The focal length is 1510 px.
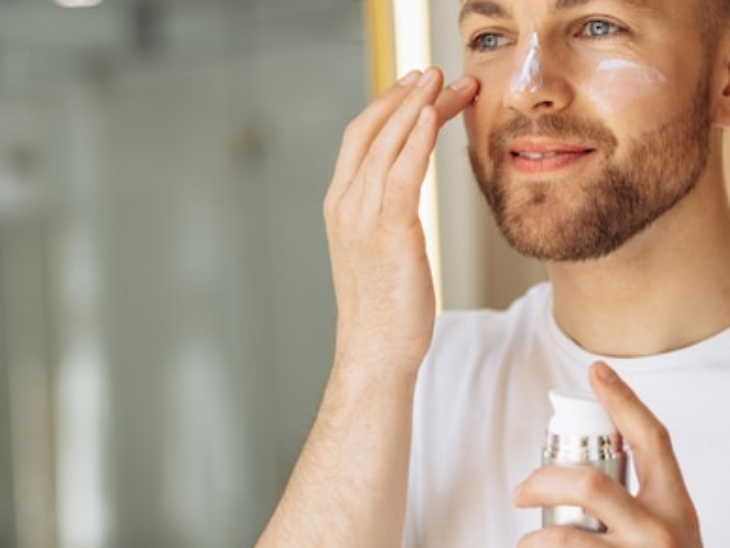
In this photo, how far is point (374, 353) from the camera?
0.95 metres

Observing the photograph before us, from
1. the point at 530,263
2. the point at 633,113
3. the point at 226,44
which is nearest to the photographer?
the point at 633,113

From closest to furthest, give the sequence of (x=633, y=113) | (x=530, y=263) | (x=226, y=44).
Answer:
(x=633, y=113) → (x=530, y=263) → (x=226, y=44)

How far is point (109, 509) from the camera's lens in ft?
12.2

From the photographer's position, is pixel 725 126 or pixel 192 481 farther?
pixel 192 481

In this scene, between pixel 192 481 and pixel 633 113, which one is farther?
pixel 192 481

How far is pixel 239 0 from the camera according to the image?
11.5 feet

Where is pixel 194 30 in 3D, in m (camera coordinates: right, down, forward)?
(-0.40, -0.57, 3.55)

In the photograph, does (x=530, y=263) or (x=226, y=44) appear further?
(x=226, y=44)

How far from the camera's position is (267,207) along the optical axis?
11.4ft

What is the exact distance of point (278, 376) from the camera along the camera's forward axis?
3475 mm

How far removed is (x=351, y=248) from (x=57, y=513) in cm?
296

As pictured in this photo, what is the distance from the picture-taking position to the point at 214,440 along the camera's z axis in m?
3.57

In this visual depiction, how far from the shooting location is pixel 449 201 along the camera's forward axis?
3.69 feet

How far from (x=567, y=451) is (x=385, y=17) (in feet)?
1.53

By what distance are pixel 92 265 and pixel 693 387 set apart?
9.45 ft

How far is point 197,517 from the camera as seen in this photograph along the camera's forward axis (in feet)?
11.8

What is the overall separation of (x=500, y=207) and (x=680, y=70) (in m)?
0.14

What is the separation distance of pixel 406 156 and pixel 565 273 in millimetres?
146

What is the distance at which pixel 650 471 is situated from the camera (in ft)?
2.55

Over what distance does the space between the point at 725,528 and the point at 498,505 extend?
0.52ft

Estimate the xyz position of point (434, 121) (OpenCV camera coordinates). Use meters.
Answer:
(0.04, -0.09, 0.93)

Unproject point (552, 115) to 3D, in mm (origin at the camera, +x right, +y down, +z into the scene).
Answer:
(116, -98, 927)
